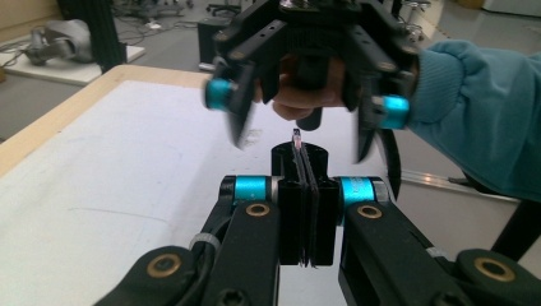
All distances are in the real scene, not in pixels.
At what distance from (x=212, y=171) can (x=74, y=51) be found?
6.679ft

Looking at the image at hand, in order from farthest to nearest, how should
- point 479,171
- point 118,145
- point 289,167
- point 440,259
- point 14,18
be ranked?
point 14,18 → point 118,145 → point 479,171 → point 289,167 → point 440,259

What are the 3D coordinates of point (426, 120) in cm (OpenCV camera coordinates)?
(17.1, -3.6, 30.2)

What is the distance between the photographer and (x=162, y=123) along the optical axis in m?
0.468

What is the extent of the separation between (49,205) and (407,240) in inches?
15.39

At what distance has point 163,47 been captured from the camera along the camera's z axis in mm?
2407

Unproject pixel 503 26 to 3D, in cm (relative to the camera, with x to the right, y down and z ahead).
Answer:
(253.9, -138.7, 300.2)

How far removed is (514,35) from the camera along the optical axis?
8.993 feet

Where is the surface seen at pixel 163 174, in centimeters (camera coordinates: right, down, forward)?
(-14.5, 2.8, 37.6)

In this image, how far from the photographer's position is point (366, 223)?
6.6 centimetres

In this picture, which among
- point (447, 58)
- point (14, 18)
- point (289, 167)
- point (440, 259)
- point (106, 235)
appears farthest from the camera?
point (14, 18)

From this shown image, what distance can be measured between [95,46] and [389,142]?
1.326m

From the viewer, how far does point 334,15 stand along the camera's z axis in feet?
0.574

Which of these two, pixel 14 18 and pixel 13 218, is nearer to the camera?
pixel 13 218

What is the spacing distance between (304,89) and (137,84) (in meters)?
0.462

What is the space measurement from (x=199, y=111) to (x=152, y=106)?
8.8 cm

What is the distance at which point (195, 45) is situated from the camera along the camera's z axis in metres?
2.513

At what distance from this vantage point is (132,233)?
0.991ft

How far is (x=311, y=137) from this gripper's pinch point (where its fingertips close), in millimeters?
369

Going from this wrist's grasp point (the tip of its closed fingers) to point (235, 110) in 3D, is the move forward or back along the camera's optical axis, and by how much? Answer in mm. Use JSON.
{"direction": "forward", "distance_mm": 24}

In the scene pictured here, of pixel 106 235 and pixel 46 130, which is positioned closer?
pixel 106 235

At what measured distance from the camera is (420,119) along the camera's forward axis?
301mm

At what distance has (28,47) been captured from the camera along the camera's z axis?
186.1cm

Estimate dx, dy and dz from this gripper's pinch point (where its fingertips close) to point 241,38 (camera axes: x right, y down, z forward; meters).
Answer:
(-0.027, -0.078, 0.056)

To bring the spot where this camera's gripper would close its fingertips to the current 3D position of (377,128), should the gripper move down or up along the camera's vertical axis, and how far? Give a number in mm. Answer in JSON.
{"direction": "up", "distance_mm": 19}

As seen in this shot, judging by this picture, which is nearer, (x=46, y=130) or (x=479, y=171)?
(x=479, y=171)
